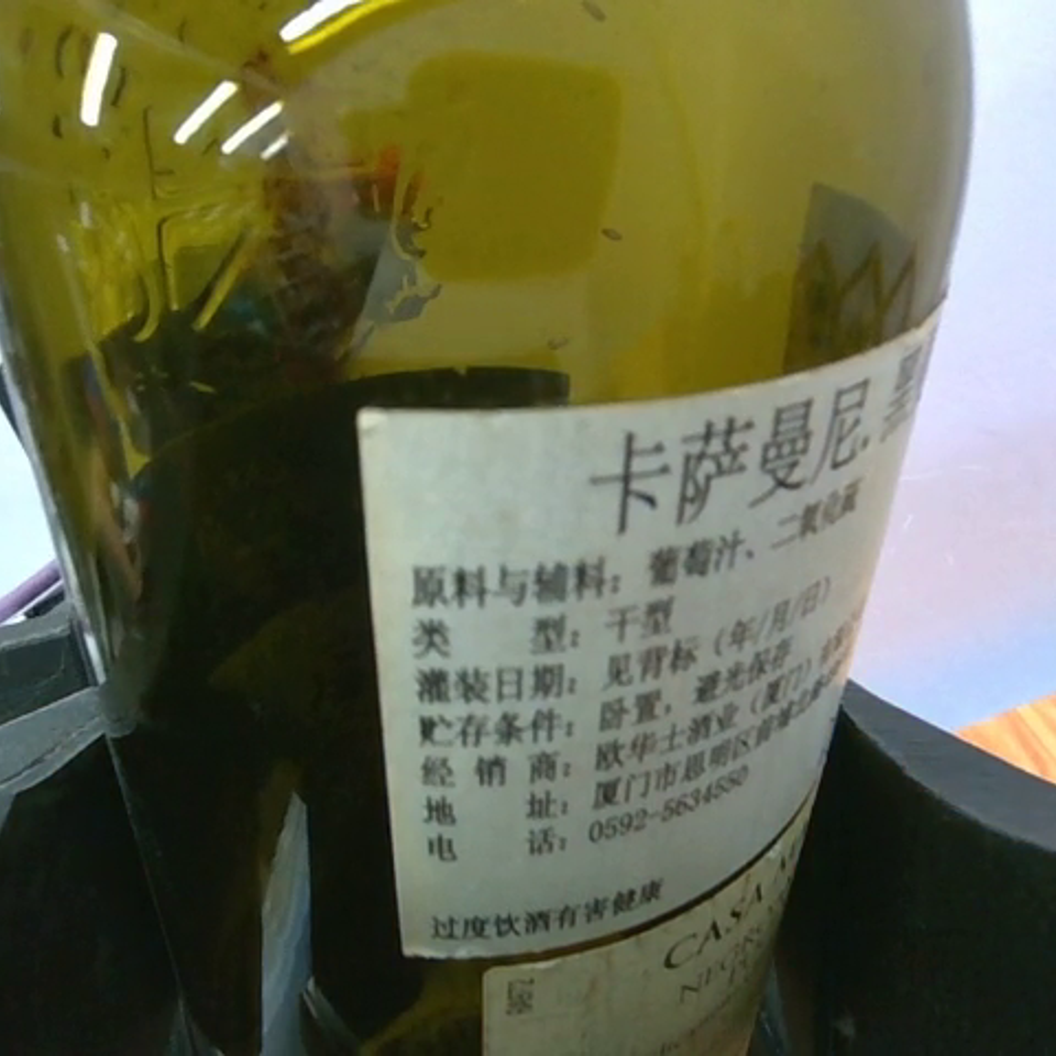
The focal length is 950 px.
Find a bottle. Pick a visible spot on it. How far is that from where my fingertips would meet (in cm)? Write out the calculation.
Where the fingertips would meet: pixel (486, 647), depth ~ 14.9 cm
Bottle: pixel (465, 273), depth ~ 6.0 cm
Forward = object depth - fingertip depth = 6.0 - 14.9 = -8.9 cm
Right of the fingertips ~ 0.2 cm
Down from the fingertips ~ -3.5 cm
Total distance = sqrt(forward**2 + right**2 + down**2) = sqrt((-8.9)**2 + 0.2**2 + (-3.5)**2) = 9.6 cm
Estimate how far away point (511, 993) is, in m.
0.084
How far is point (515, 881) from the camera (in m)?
0.078
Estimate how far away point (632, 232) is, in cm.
6.1
